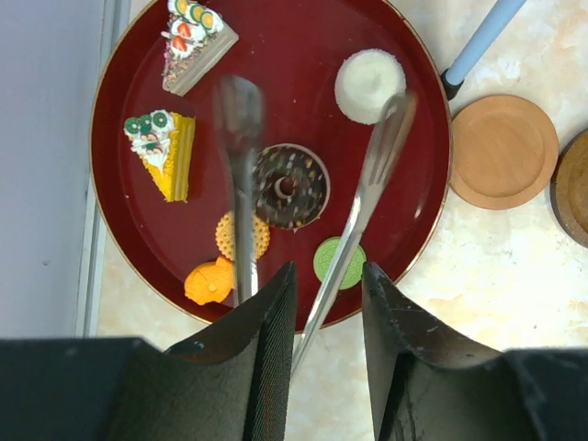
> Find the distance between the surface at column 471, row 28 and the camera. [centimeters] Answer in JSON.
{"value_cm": 30.1}
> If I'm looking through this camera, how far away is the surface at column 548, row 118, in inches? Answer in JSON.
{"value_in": 11.3}
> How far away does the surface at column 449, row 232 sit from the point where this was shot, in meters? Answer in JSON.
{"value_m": 0.321}
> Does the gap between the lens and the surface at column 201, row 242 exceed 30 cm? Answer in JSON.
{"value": true}
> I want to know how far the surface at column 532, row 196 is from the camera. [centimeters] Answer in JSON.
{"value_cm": 29.7}
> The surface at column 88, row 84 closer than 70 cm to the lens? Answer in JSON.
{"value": true}
